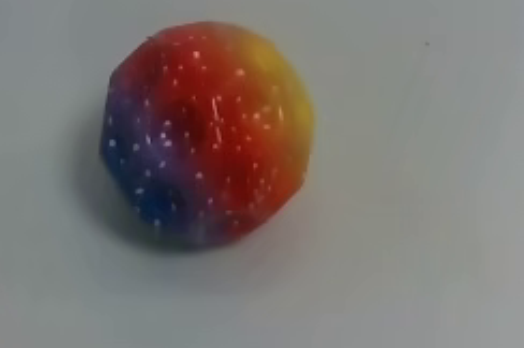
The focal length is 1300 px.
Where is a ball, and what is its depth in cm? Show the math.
Pixel: (209, 110)
Opposite edges: (148, 42), (267, 220)
Apparent size = sqrt((267 - 148)^2 + (220 - 42)^2) = 214 px
Real size: about 6.5 cm
Depth = focal length * real size / apparent size = 1300 * 6.5 / 214 = 39.5 cm
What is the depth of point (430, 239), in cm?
42.4
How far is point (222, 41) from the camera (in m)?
0.393
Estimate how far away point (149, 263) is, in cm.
41.9
